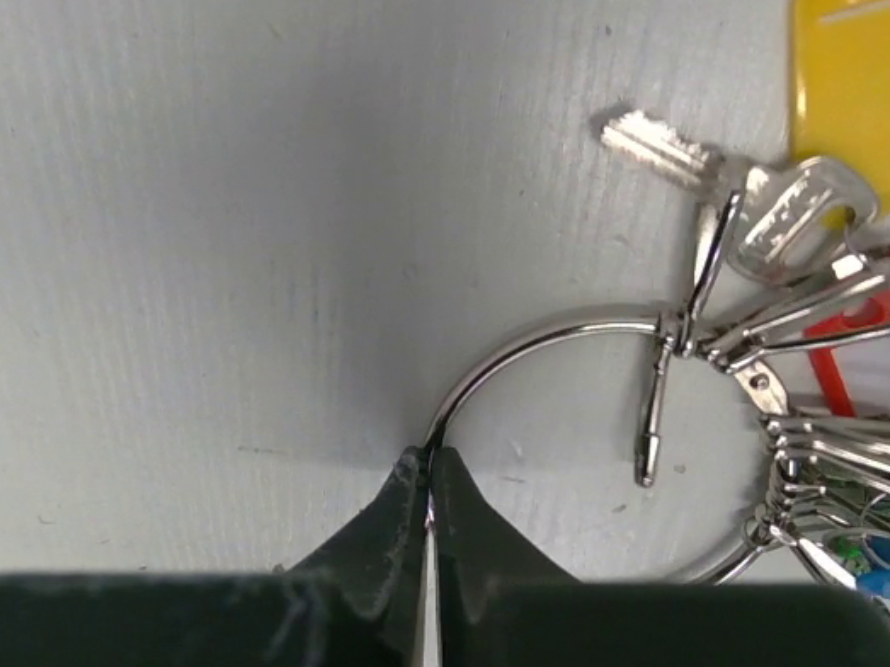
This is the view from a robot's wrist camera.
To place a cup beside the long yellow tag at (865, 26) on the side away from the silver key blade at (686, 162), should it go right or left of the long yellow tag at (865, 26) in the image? Right.
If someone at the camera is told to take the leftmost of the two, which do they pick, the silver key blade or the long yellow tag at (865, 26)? The silver key blade.
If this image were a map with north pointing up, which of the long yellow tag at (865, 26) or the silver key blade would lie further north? The long yellow tag.
